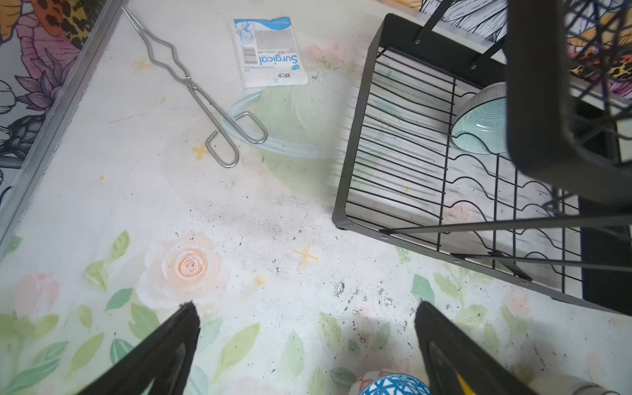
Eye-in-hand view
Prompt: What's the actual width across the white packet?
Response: About 8.9cm across.

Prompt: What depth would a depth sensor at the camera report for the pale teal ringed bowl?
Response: It's roughly 33.9cm from the lens.

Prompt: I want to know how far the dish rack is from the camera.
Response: Roughly 34.3cm from the viewpoint.

